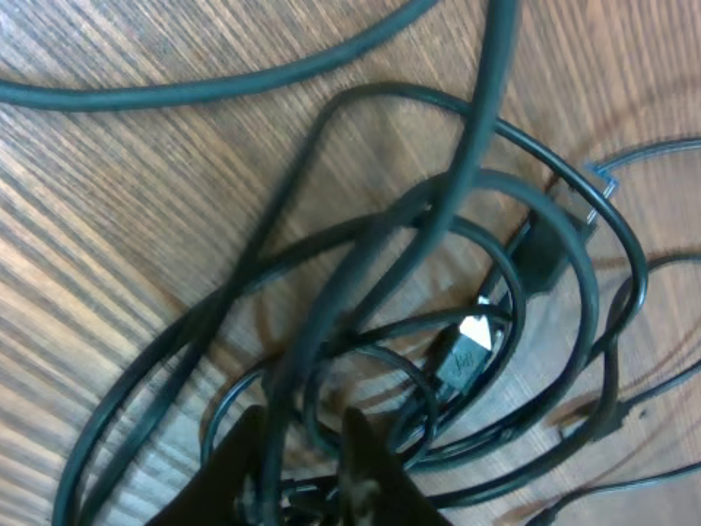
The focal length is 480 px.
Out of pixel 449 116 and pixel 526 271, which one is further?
pixel 526 271

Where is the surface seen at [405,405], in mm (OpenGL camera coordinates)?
(18, -49, -164)

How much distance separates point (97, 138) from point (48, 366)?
6.0 centimetres

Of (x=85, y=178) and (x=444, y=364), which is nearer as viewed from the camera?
(x=85, y=178)

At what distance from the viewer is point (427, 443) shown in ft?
0.541

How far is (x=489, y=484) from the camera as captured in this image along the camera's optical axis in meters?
0.195

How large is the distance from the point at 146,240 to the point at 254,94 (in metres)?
0.042

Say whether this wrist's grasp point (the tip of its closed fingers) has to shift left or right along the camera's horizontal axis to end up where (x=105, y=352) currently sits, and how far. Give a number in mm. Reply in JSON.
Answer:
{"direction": "left", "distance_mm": 54}

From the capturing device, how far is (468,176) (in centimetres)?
12.7

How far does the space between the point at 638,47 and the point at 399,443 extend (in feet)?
0.464

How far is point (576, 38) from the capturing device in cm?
12.9

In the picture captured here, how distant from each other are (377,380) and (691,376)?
164 millimetres

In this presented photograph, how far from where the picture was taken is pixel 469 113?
0.124m

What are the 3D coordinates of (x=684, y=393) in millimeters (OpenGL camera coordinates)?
(158, -62, -238)

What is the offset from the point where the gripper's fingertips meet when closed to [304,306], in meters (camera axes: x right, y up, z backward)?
(-0.004, 0.022, -0.038)

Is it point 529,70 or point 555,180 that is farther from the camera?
point 555,180

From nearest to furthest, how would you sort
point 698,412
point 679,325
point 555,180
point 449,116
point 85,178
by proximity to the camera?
point 85,178
point 449,116
point 555,180
point 679,325
point 698,412

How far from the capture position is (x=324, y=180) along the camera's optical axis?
4.68 inches

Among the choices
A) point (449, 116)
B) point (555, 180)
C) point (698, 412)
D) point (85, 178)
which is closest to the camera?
point (85, 178)

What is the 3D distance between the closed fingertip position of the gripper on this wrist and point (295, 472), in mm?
75

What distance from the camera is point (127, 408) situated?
12.6cm

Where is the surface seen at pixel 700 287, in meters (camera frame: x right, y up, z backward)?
(0.140, -0.010, -0.202)

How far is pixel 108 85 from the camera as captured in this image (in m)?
0.091

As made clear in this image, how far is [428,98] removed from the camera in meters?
0.118

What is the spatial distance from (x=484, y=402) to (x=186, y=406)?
10.9 centimetres

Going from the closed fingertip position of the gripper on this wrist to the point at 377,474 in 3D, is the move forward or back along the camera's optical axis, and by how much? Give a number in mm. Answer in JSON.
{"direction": "back", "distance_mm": 28}
